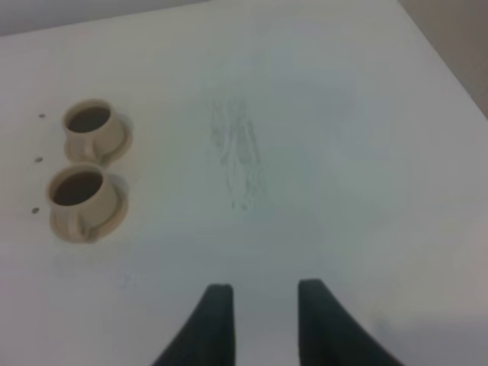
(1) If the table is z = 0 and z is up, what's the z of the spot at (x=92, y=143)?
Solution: 2.6 cm
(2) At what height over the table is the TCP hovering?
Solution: 24.1 cm
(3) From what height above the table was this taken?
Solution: 35.2 cm
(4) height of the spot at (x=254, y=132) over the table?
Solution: 0.0 cm
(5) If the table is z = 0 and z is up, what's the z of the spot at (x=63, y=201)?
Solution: 2.4 cm
